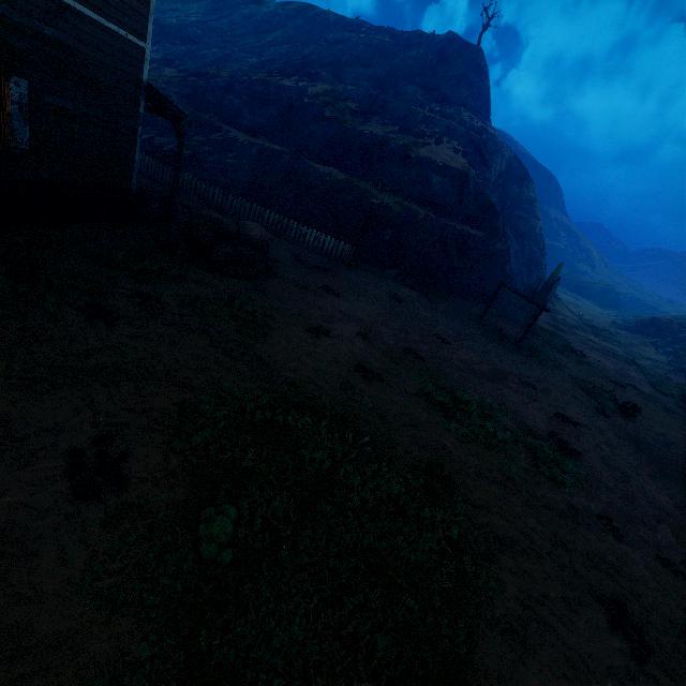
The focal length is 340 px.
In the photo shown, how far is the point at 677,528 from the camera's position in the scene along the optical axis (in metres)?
7.53

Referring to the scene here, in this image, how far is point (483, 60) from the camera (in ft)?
121

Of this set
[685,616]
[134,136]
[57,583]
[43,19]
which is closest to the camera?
[57,583]

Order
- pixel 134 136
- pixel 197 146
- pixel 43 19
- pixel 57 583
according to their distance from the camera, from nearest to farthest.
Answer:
pixel 57 583 < pixel 43 19 < pixel 134 136 < pixel 197 146

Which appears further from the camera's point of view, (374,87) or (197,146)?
(374,87)

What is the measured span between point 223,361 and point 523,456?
695cm

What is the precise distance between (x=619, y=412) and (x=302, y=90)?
101ft

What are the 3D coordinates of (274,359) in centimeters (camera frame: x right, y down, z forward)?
(-150, 37, 755)

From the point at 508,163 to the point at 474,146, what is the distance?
8.95m

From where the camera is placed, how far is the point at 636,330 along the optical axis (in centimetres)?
3762

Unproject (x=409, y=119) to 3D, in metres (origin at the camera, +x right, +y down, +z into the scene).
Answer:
(5.62, -18.73, 28.75)

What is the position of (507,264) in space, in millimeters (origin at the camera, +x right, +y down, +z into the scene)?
(11183, -5355, 23312)

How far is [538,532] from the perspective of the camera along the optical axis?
5863 mm

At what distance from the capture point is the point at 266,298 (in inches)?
401

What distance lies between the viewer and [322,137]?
78.7ft

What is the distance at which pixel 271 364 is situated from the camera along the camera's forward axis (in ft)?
23.9

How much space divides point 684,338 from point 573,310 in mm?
10519

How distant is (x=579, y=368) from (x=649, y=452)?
282 inches

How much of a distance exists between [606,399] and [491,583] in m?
12.3

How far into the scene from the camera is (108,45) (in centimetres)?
866

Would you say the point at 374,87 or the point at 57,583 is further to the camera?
the point at 374,87

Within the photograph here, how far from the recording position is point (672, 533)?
7.33 metres

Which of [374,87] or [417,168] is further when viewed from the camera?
[374,87]
